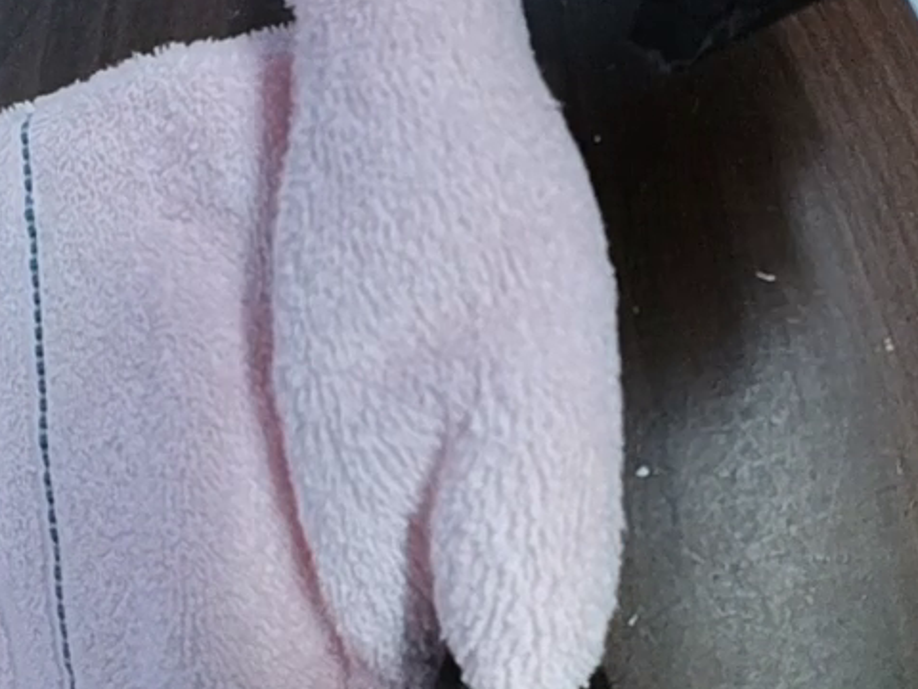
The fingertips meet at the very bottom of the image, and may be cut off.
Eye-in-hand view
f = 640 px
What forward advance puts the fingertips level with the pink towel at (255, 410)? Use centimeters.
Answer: around 2.5 centimeters
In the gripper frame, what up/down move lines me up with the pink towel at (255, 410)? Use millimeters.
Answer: 31 millimeters up
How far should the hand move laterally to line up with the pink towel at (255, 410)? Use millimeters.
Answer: 46 millimeters left
